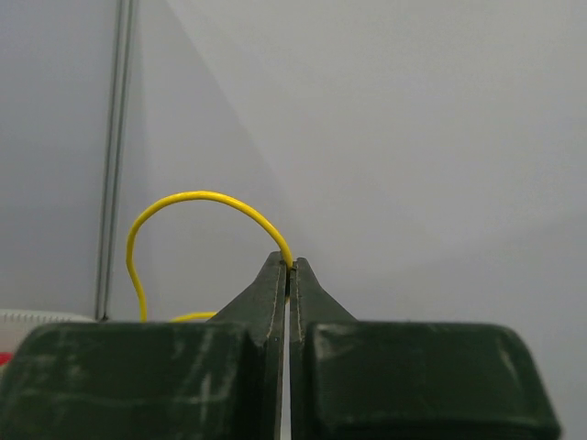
So which is further, pixel (457, 13) or pixel (205, 16)?
Pixel (205, 16)
which of pixel (345, 264) and pixel (541, 49) does the camera see from farther away
Pixel (345, 264)
Need the farther of pixel (258, 236) and pixel (463, 164) from the camera.
Pixel (258, 236)
From the viewpoint of this shot, is pixel (23, 149) under 100 cm away? Return a boolean.
True
